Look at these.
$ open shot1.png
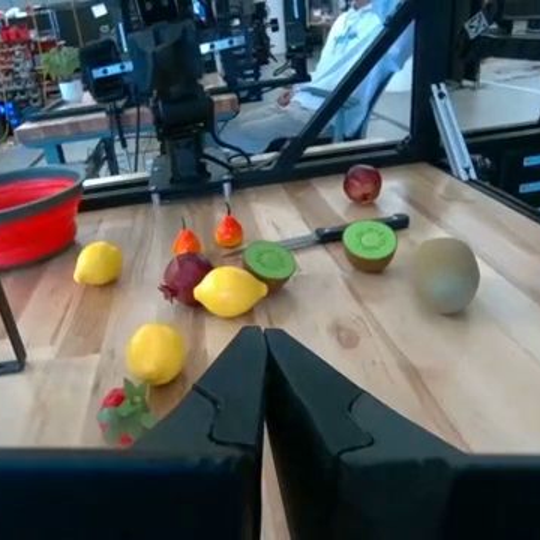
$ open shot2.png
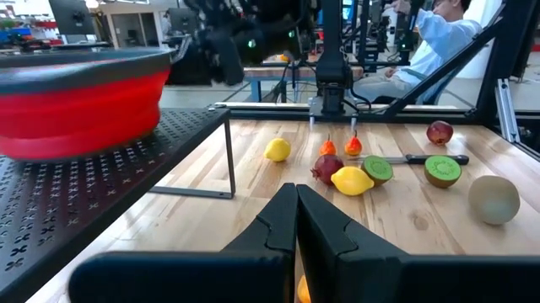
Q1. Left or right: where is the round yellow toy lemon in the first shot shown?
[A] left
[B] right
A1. A

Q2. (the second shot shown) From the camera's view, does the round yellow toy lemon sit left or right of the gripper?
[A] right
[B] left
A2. A

